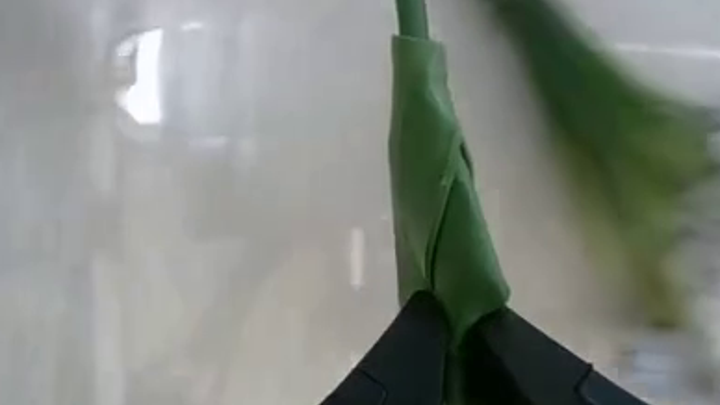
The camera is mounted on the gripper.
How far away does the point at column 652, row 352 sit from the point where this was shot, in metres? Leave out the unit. 0.259
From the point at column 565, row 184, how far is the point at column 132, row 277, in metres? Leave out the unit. 0.177
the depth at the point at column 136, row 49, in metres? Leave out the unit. 0.225
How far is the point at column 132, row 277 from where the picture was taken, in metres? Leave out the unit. 0.237
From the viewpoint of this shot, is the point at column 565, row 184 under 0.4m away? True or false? true
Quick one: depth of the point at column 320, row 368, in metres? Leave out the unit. 0.250
